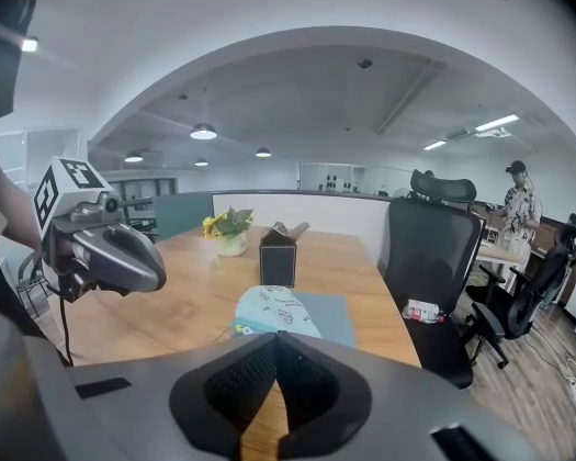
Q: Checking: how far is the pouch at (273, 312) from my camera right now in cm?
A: 22 cm from the camera.
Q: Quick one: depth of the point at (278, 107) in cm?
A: Looks like 359 cm.
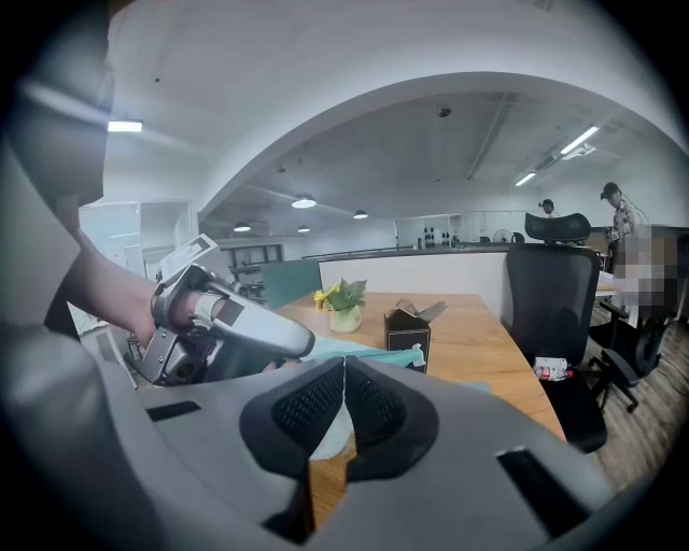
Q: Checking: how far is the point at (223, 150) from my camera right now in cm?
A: 163 cm from the camera.
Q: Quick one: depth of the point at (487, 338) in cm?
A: Looks like 37 cm.
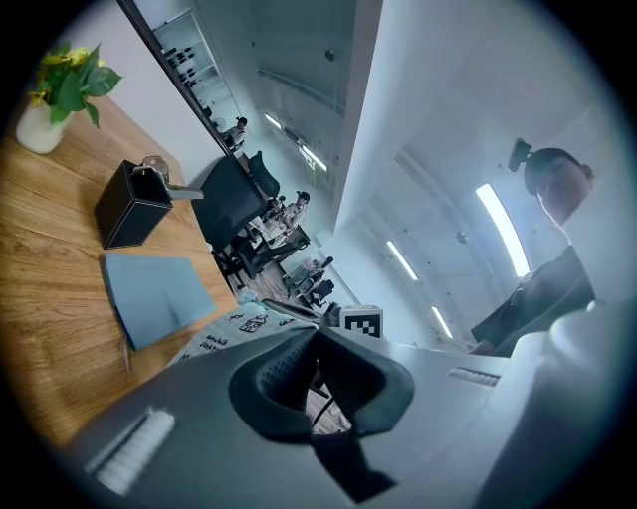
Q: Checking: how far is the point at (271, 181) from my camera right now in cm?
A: 101 cm from the camera.
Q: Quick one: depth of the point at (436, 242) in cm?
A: Looks like 288 cm.
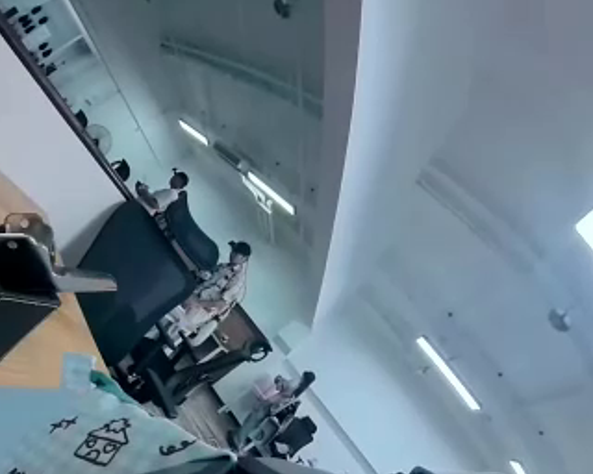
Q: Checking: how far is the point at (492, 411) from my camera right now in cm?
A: 330 cm from the camera.
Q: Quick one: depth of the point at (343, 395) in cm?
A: Looks like 375 cm.
